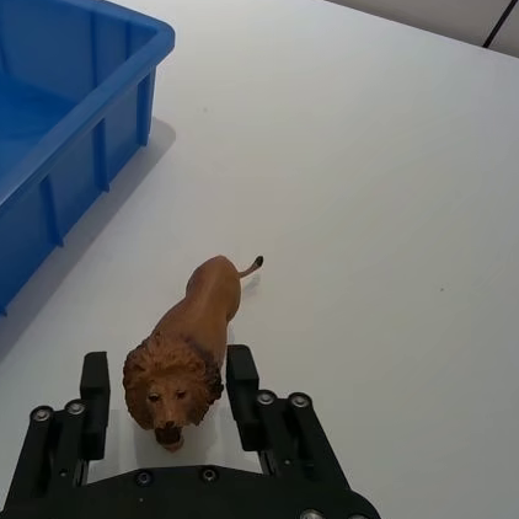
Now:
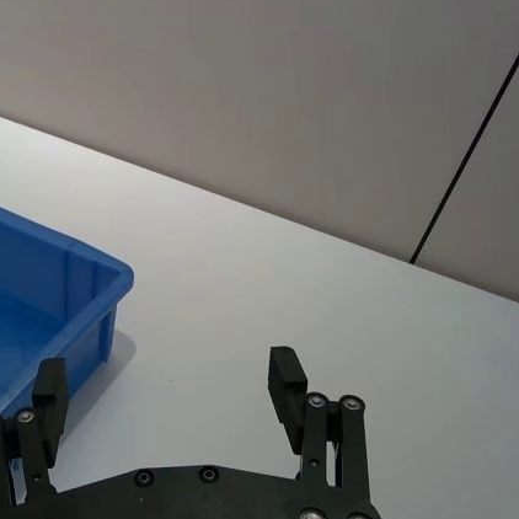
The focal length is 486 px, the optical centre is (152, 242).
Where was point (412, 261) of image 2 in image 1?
[486, 44]
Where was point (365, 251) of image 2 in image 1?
[430, 35]
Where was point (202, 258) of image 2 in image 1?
[243, 46]
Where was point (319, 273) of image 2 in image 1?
[377, 58]
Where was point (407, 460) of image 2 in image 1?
[478, 235]
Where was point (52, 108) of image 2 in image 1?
out of view
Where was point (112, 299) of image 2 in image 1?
[150, 59]
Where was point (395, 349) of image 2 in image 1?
[464, 132]
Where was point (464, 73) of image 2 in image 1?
out of view
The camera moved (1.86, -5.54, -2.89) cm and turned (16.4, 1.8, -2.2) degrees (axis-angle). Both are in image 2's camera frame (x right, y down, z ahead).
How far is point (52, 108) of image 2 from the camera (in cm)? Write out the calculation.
In image 1: out of view, so can't triangulate
Estimated depth ~ 62.9 cm
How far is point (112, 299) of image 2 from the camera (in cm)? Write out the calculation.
In image 1: (150, 59)
Lens distortion: small
With the camera's turn undone = (150, 59) rotated by (-16.4, -1.8, 2.2) degrees = (139, 206)
Shift in y = 206 - 299 = -93 px
Pixels from centre = 206 - 242 = -36 px
Depth = (focal length * move down - pixels from centre * move ahead) / shift = (486 * (-5.54) - (-36) * (-2.89)) / (-93) = (-2692.44 - 104.04) / (-93) = -2796.48 / (-93) = 30.1 cm
